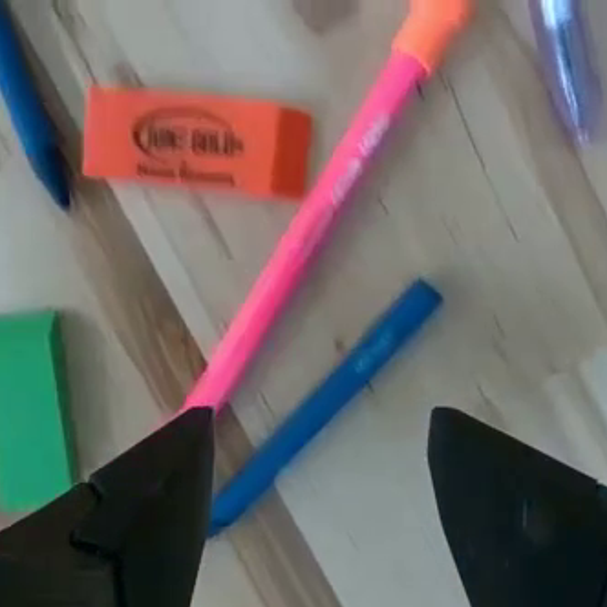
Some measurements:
Prompt: Tool tip moves 4.7cm along its heading. Still short of the green eraser at (26, 406) afterwards? True or false?
Response: false

Prompt: If the hand keeps moving straight where it points, how far until the fingertips are level with the blue crayon?
Response: 2.9cm

Prompt: Are you pointing at the pink pencil closely enough that the miss is under 1.8cm? True or false?
Response: false

Prompt: For the orange eraser at (196, 141), what's the left/right correction for the gripper?
Response: 2.8cm to the left

Prompt: left or right for the green eraser at (26, 406)
Response: left

